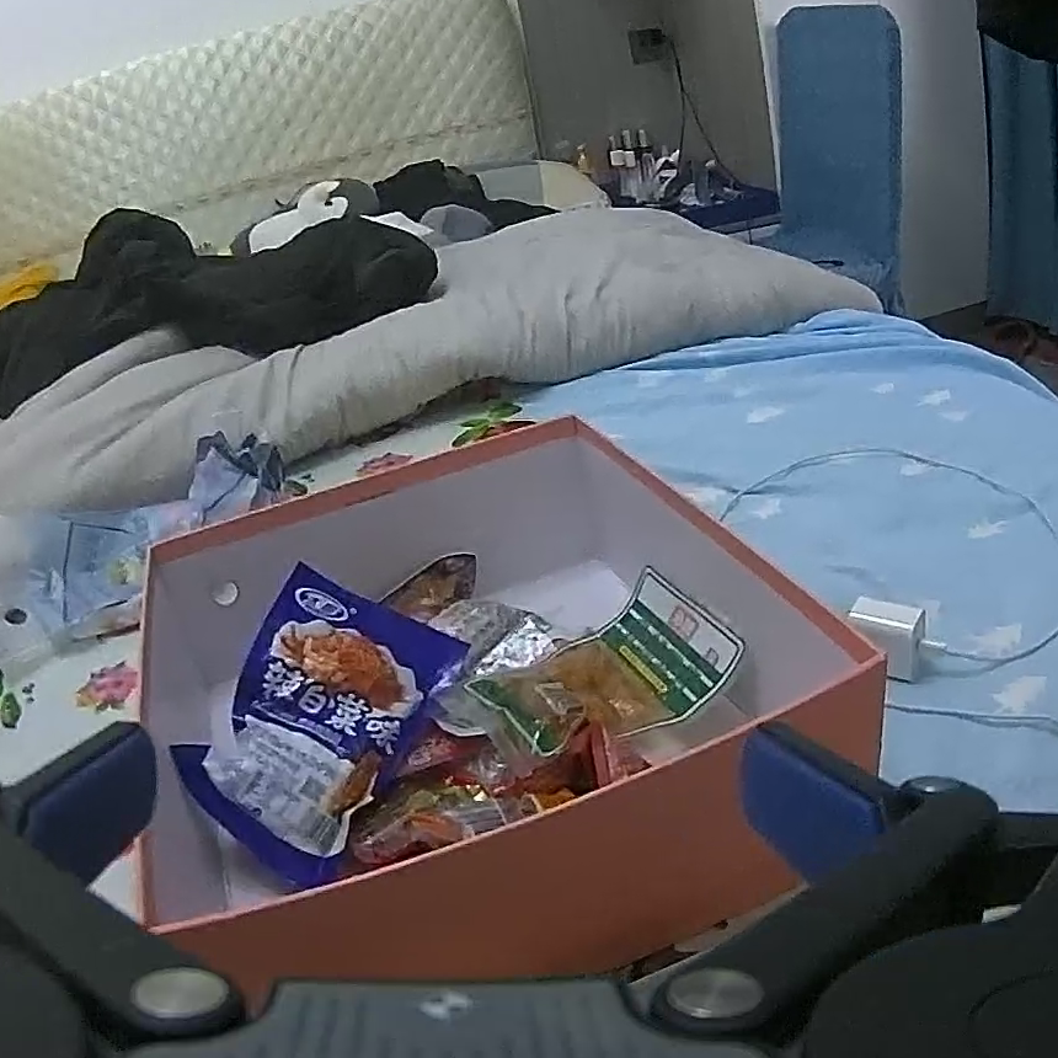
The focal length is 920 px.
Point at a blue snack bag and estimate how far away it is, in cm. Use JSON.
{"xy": [336, 687], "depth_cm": 50.6}
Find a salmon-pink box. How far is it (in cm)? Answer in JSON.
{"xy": [582, 887], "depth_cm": 32.6}
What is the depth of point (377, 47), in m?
1.941
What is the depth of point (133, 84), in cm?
185.8
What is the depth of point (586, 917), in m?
0.334
